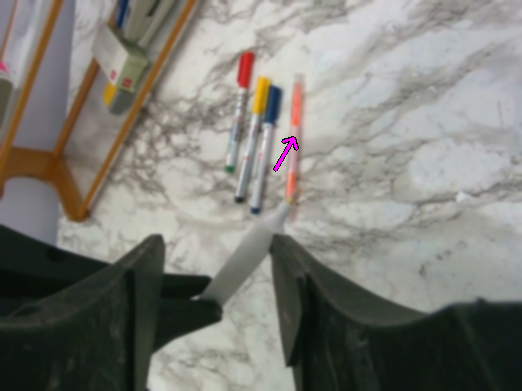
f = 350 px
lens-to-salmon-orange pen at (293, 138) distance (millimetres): 363
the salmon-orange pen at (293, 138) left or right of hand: right
